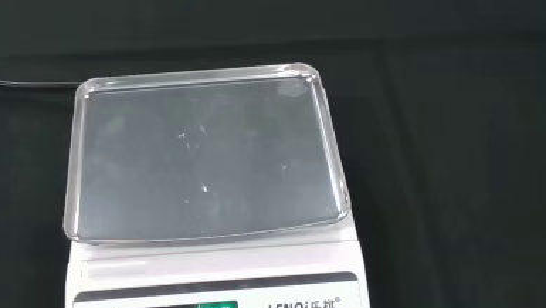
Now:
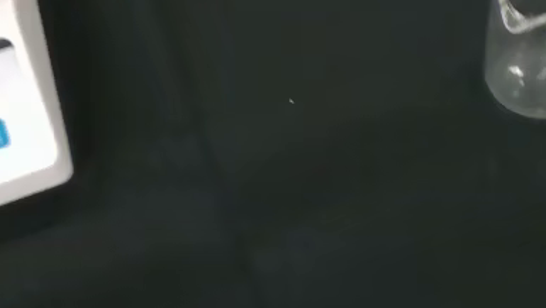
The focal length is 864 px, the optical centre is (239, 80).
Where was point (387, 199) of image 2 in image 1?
out of view
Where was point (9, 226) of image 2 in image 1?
out of view
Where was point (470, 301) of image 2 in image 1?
out of view
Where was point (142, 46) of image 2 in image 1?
[428, 297]
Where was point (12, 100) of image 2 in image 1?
out of view
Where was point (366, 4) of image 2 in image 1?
out of view
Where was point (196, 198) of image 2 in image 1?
out of view
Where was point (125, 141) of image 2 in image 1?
out of view
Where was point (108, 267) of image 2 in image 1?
out of view
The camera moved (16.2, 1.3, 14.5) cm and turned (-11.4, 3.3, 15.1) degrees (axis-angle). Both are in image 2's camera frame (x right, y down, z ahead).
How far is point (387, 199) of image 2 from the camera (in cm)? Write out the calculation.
In image 1: out of view, so can't triangulate
Estimated depth ≈ 38.6 cm
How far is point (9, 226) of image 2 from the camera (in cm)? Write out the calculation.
In image 1: out of view, so can't triangulate
Estimated depth ≈ 40.4 cm
